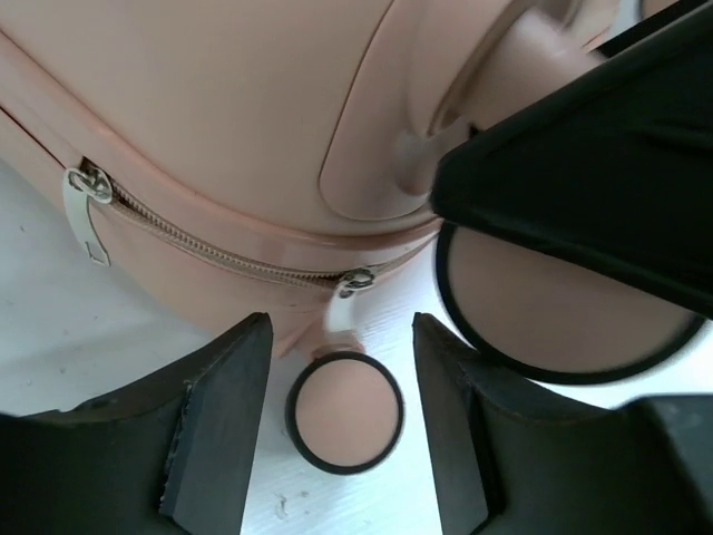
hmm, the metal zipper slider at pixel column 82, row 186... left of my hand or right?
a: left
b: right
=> a: left
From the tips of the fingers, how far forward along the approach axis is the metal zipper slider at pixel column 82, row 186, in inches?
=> 1 inch
